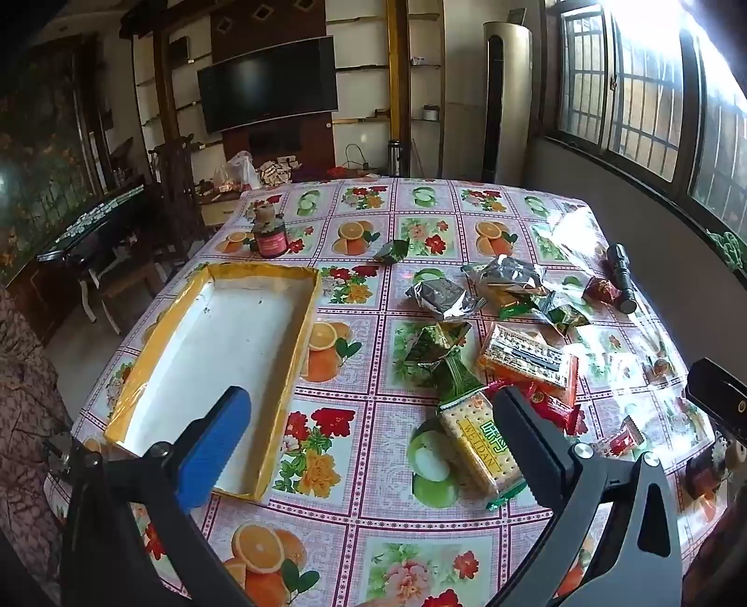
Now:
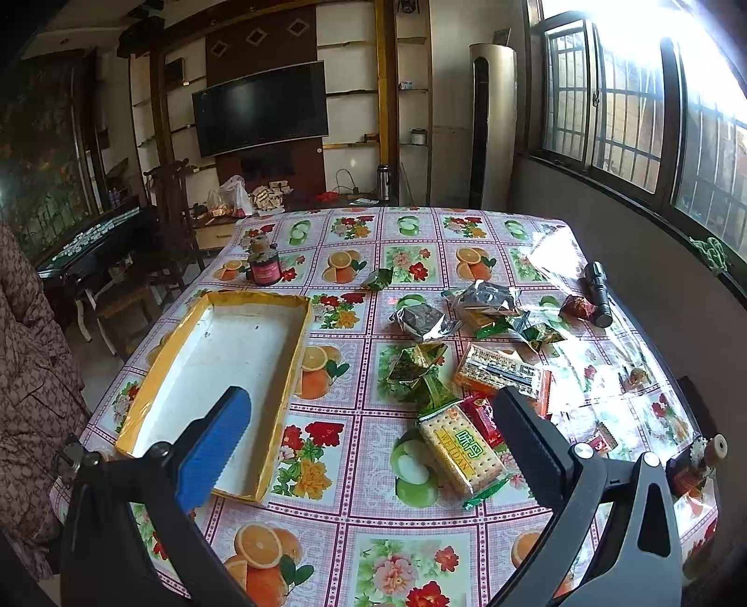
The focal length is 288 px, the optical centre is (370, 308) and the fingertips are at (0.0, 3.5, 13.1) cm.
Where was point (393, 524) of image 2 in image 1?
[409, 526]
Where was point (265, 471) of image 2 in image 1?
[266, 466]
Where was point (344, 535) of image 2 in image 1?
[353, 539]
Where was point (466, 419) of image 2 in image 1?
[491, 408]
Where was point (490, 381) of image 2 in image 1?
[516, 365]
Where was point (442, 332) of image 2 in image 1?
[463, 309]
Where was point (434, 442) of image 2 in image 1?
[456, 434]
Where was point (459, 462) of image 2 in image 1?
[484, 457]
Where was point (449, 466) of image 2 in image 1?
[473, 461]
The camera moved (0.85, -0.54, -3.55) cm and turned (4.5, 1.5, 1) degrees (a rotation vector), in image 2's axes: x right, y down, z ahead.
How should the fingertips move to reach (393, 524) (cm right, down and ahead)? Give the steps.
In image 1: (409, 526)
Lens distortion: large, but it mostly cancels out here
Corrected for the turn = (409, 526) rotated by (-4.5, -1.5, -1) degrees = (408, 562)
Disparity in y = 562 - 524 = 38 px
Pixels from centre = 562 - 308 = 254 px
Depth = (focal length * move down - pixels from centre * move ahead) / disparity = (288 * (-0.54) - 254 * (-3.55)) / 38 = (-155.52 - (-901.7)) / 38 = 746.18 / 38 = 19.6 cm
Right of the camera ~ 2.0 cm
Down from the camera ~ 18.5 cm
Offset = (right, down, depth) - fingertips = (2.0, 18.5, 19.6) - (0.0, 3.5, 13.1) = (2.0, 15.0, 6.5) cm
Would the fingertips close on that exact spot? no
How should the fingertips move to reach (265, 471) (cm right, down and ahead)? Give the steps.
In image 1: (266, 466)
Lens distortion: too large to triangulate
Depth by eye ~ 21.3 cm
Right of the camera ~ -9.3 cm
Down from the camera ~ 14.5 cm
Offset = (right, down, depth) - fingertips = (-9.3, 14.5, 21.3) - (0.0, 3.5, 13.1) = (-9.3, 11.0, 8.2) cm
Would the fingertips close on that exact spot? no
